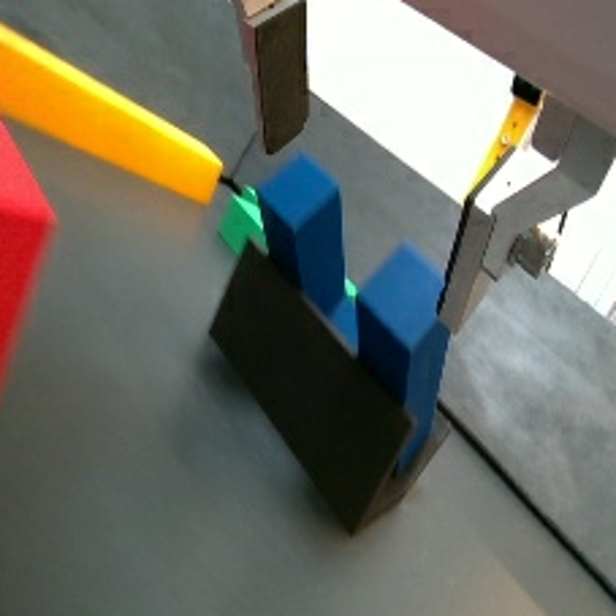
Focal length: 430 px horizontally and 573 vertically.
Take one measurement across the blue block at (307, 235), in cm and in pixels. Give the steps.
Physical span ~ 3.8 cm
Edges: (267, 243), (339, 229)
Apparent span = sqrt((339 - 267)**2 + (243 - 229)**2) = 73 px
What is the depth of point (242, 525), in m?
0.155
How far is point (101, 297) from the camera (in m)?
0.205
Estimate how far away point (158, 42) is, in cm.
48.1
